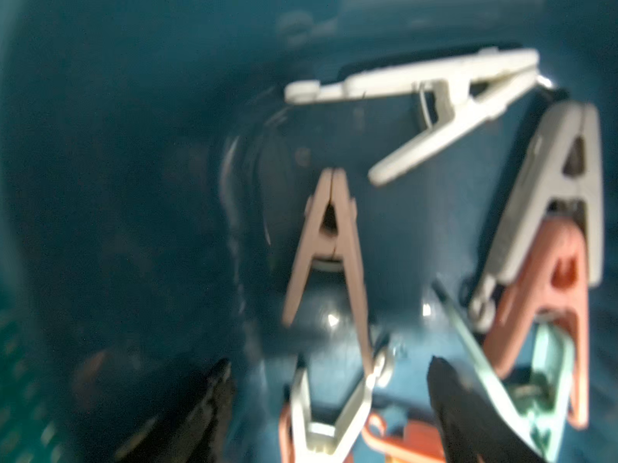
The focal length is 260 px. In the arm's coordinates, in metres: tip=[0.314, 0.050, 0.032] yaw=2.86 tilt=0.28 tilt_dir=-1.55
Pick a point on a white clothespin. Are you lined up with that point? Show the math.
White clothespin: at (321, 442)
Spot straight below the gripper: (329, 339)
Error right in the image ≈ -0.004 m
Error up in the image ≈ -0.048 m
Image right, in the arm's axes = (cos(yaw), sin(yaw)) = (cos(2.86), sin(2.86)) = (-0.961, 0.278)
Image up, in the arm's axes = (-sin(yaw), cos(yaw)) = (-0.278, -0.961)
Move = error right · image right + error up · image up = -0.004 · (-0.961, 0.278) + (-0.048) · (-0.278, -0.961) = (0.017, 0.045) m
New position = tip + move = (0.314, 0.050) + (0.017, 0.045) = (0.331, 0.095) m
Distance to move = √(0.017² + 0.045²) = 0.048 m
Lined up (within 0.02 m)? 0.048 ≥ 0.02, so no
